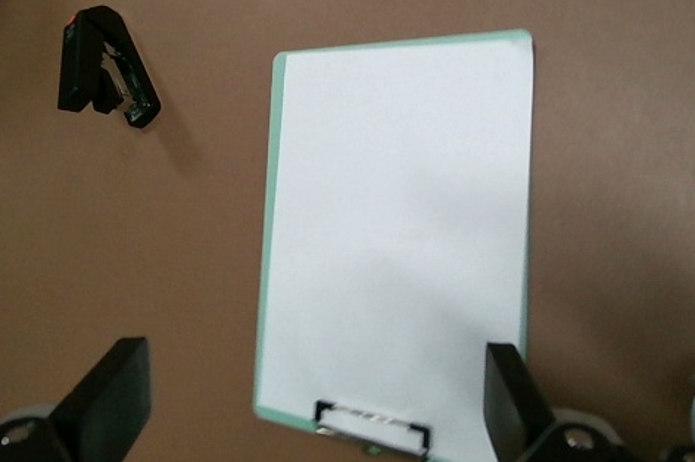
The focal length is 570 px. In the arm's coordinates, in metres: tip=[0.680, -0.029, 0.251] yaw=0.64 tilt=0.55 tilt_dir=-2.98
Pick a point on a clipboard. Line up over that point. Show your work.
Clipboard: pixel (393, 252)
Going straight down, the gripper lands at: (518, 275)
Error right in the picture ≈ -0.092 m
Error up in the picture ≈ 0.015 m
Picture right, in the arm's axes = (cos(yaw), sin(yaw)) = (cos(0.64), sin(0.64)) = (0.802, 0.597)
Picture up, in the arm's axes = (-sin(yaw), cos(yaw)) = (-0.597, 0.802)
Move = error right × picture right + error up × picture up = -0.092 × (0.802, 0.597) + 0.015 × (-0.597, 0.802) = (-0.083, -0.043) m
Goal = tip + move = (0.680, -0.029) + (-0.083, -0.043) = (0.597, -0.072) m
Distance to move = √((-0.083)² + (-0.043)²) = 0.093 m
Already lined up (within 0.02 m)? 0.093 ≥ 0.02, so no
